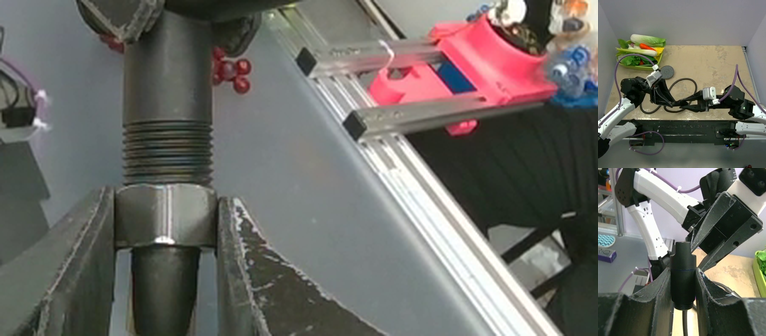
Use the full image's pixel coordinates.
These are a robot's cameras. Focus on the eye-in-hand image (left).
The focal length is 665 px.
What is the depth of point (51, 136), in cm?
62.7
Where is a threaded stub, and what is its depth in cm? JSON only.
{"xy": [165, 133], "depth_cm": 13.4}
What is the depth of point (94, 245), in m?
0.11
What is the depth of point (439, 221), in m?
0.74
